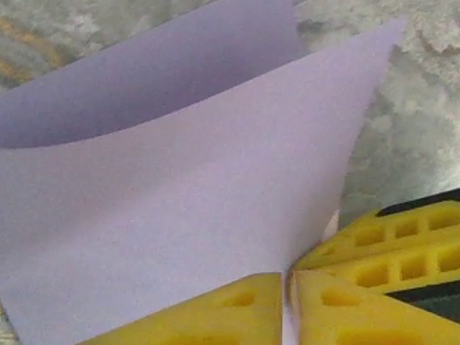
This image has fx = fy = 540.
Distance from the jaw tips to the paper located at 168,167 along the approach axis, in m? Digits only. 0.039
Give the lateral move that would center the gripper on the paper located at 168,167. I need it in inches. left 1.1
